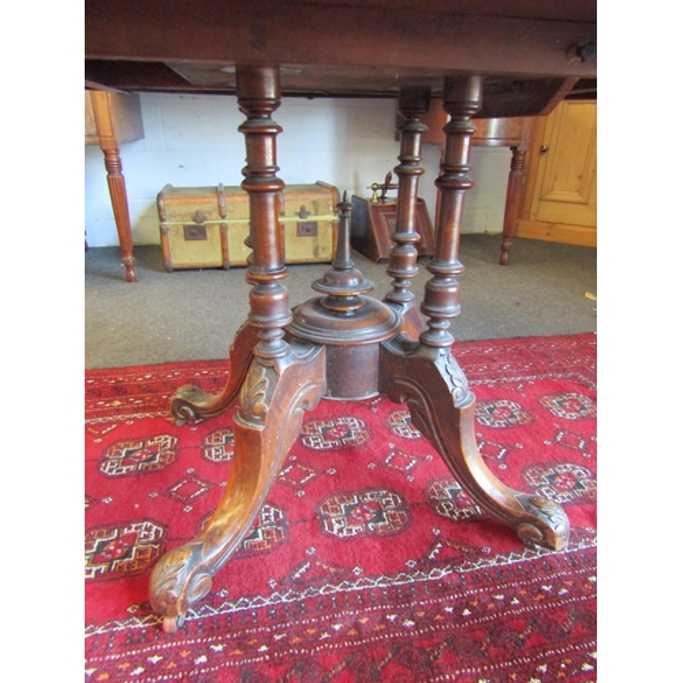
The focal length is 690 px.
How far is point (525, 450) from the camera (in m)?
1.104
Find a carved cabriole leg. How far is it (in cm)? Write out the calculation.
Position in the image: (265, 374)
Endpoints: (175, 629), (277, 75)
Apparent span = √((277 - 175)² + (629 - 75)²) = 563 px
Real span ≈ 67.0 cm
Depth = focal length · real span / apparent span = 690 · 67.0 / 563 = 82.1 cm
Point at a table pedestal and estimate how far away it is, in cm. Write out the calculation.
Position in the image: (343, 346)
Endpoints: (175, 629), (417, 88)
Apparent span = √((417 - 175)² + (629 - 88)²) = 593 px
Real span ≈ 75.3 cm
Depth = focal length · real span / apparent span = 690 · 75.3 / 593 = 87.6 cm
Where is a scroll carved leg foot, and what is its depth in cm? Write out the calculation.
Position in the image: (246, 478)
Endpoints: (164, 629), (312, 344)
Apparent span = √((312 - 164)² + (629 - 344)²) = 321 px
Real span ≈ 38.6 cm
Depth = focal length · real span / apparent span = 690 · 38.6 / 321 = 83.0 cm
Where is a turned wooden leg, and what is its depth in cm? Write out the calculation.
Position in the image: (433, 347)
Endpoints: (445, 81), (482, 507)
Apparent span = √((482 - 445)² + (507 - 81)²) = 428 px
Real span ≈ 54.7 cm
Depth = focal length · real span / apparent span = 690 · 54.7 / 428 = 88.2 cm
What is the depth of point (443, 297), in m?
0.867
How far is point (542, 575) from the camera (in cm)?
85.5
